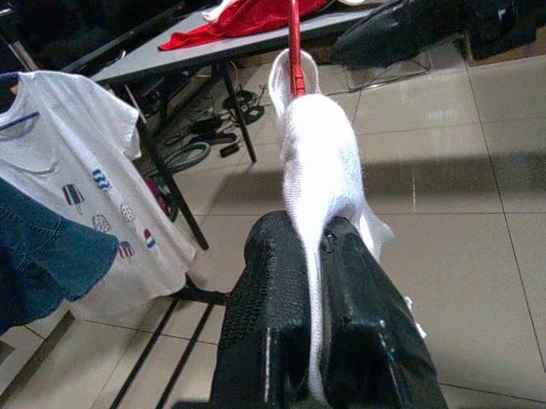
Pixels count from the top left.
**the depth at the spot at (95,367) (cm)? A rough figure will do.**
101 cm

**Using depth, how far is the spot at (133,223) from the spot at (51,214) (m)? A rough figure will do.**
0.23 m

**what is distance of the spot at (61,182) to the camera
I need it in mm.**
715 mm

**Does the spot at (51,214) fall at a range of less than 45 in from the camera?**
yes

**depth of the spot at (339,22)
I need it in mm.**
664 mm

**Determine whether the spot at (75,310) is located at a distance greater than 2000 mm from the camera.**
no

